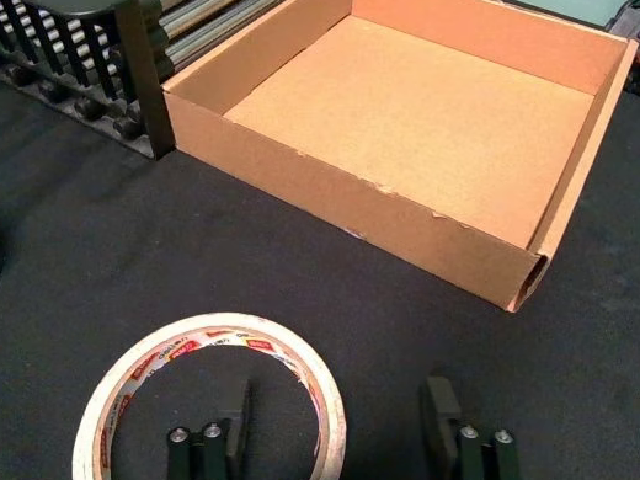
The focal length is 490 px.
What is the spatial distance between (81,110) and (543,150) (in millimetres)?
265

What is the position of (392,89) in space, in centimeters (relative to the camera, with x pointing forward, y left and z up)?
(31.6, -4.7, 9.8)

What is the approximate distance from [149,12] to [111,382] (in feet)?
0.53

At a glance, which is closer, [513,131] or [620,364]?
[620,364]

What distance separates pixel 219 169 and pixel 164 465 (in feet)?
0.50

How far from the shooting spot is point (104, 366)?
189mm

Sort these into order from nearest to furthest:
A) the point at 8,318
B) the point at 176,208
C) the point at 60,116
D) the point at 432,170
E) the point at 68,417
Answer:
the point at 68,417, the point at 8,318, the point at 176,208, the point at 432,170, the point at 60,116

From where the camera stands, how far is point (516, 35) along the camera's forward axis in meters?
0.32

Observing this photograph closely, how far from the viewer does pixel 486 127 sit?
0.961ft

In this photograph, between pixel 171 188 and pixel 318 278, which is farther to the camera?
pixel 171 188

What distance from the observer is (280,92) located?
0.31 meters

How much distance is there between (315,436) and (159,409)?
0.06 m

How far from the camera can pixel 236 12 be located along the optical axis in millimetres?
282

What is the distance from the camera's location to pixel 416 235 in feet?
0.69

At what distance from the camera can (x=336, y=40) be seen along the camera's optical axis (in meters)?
0.35

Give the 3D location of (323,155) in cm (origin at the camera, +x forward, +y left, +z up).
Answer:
(27.3, -0.2, 4.7)

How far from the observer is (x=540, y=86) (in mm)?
323

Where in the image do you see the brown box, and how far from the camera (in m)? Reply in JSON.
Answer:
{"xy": [416, 216], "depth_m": 0.203}

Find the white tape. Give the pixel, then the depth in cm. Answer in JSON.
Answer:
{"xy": [127, 377], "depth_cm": 17.8}
